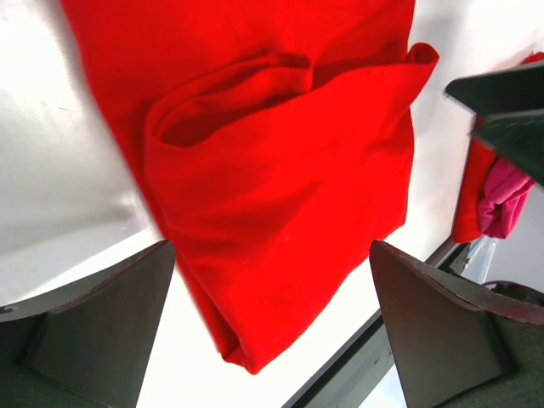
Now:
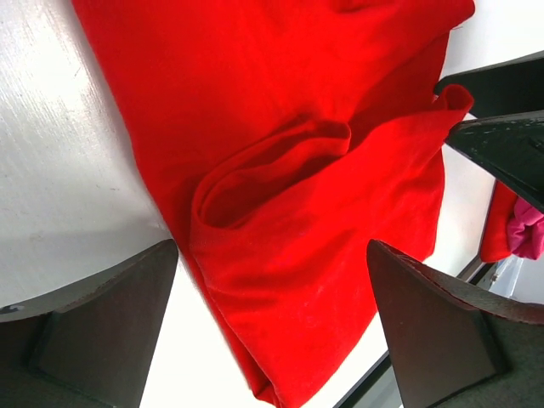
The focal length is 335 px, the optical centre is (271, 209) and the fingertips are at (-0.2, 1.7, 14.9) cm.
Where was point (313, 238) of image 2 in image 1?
[278, 182]
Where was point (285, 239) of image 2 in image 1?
[248, 178]
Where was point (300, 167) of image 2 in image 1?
[262, 102]
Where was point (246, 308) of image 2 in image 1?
[207, 250]
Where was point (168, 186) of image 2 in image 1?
[121, 108]
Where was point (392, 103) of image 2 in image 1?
[361, 54]
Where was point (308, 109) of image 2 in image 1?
[271, 44]
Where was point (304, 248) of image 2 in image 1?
[269, 192]
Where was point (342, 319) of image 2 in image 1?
[312, 276]
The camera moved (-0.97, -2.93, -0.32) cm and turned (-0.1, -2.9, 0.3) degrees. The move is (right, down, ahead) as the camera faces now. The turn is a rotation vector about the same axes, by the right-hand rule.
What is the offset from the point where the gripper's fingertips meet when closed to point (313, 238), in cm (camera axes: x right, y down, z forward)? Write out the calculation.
Match in image 1: (278, 182)
Lens distortion: small
With the camera's turn undone = (278, 182) rotated by (0.1, 2.9, -0.3) degrees = (295, 181)
Disparity in y = 181 − 238 = -57 px
Pixels from centre = 181 − 209 = -28 px
Depth = (focal length × move down − pixels from centre × move ahead) ÷ disparity = (335 × (-2.93) − (-28) × (-0.32)) ÷ (-57) = (-981.55 − 8.96) ÷ (-57) = -990.51 ÷ (-57) = 17.4 cm
Right of the camera = (x − centre x) × depth ÷ focal length = (313 − 271) × 17.4 ÷ 335 = 2.2 cm
Down from the camera = (y − centre y) × depth ÷ focal length = (238 − 209) × 17.4 ÷ 335 = 1.5 cm
From the fingertips = (right, down, depth) − fingertips = (2.2, 1.5, 17.4) − (-0.2, 1.7, 14.9) = (2.4, -0.2, 2.5) cm
Would the fingertips close on that exact spot? no
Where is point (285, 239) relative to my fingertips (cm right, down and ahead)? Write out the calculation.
Match in image 1: (248, 178)
Lens distortion: small
With the camera's turn undone = (248, 178) rotated by (0.1, 2.9, -0.3) degrees = (265, 178)
Disparity in y = 178 − 239 = -61 px
Pixels from centre = 178 − 209 = -31 px
Depth = (focal length × move down − pixels from centre × move ahead) ÷ disparity = (335 × (-2.93) − (-31) × (-0.32)) ÷ (-61) = (-981.55 − 9.92) ÷ (-61) = -991.47 ÷ (-61) = 16.3 cm
Right of the camera = (x − centre x) × depth ÷ focal length = (285 − 271) × 16.3 ÷ 335 = 0.7 cm
Down from the camera = (y − centre y) × depth ÷ focal length = (239 − 209) × 16.3 ÷ 335 = 1.5 cm
From the fingertips = (right, down, depth) − fingertips = (0.7, 1.5, 16.3) − (-0.2, 1.7, 14.9) = (0.9, -0.2, 1.4) cm
Would the fingertips close on that exact spot? maybe
